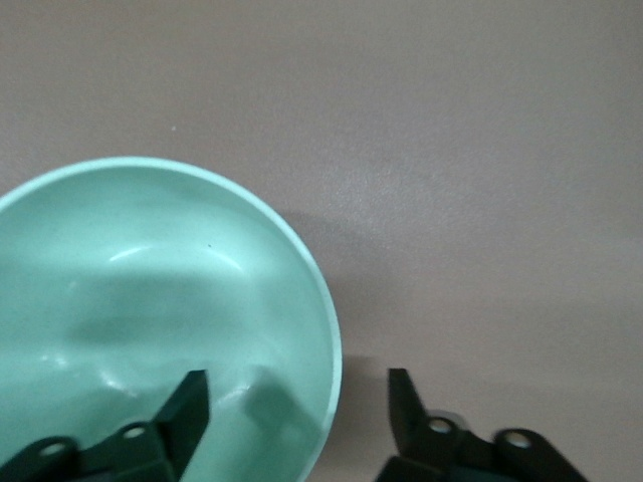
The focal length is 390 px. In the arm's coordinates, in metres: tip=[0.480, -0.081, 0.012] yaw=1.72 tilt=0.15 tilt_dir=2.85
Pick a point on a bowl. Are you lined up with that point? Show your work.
Bowl: pixel (162, 300)
Going straight down, the gripper lands at: (298, 384)
Offset right in the picture ≈ -0.058 m
Offset up in the picture ≈ 0.035 m
Picture right, in the arm's axes = (cos(yaw), sin(yaw)) = (cos(1.72), sin(1.72)) = (-0.149, 0.989)
Picture up, in the arm's axes = (-sin(yaw), cos(yaw)) = (-0.989, -0.149)
Move = offset right × picture right + offset up × picture up = -0.058 × (-0.149, 0.989) + 0.035 × (-0.989, -0.149) = (-0.026, -0.063) m
Target = tip + move = (0.480, -0.081) + (-0.026, -0.063) = (0.454, -0.144) m
Distance to move = √((-0.026)² + (-0.063)²) = 0.068 m
Lined up (within 0.02 m)? 0.068 ≥ 0.02, so no
